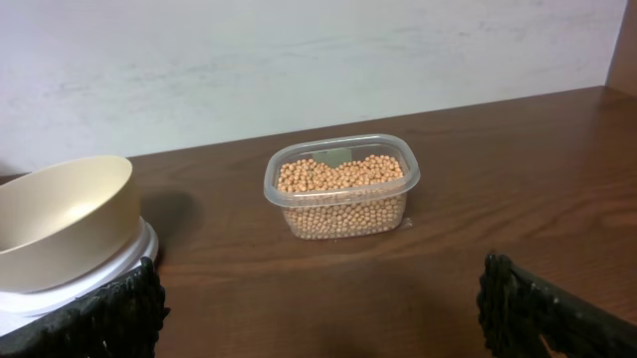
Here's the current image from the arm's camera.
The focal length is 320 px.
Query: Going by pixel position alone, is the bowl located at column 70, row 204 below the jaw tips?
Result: No.
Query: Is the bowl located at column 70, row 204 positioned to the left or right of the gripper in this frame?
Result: Left.
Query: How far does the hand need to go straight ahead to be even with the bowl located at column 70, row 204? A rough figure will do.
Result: About 26 cm.
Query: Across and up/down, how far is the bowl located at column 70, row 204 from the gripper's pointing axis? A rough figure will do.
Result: 29 cm to the left, 11 cm down.
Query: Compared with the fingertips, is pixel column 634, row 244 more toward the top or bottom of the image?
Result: Top.
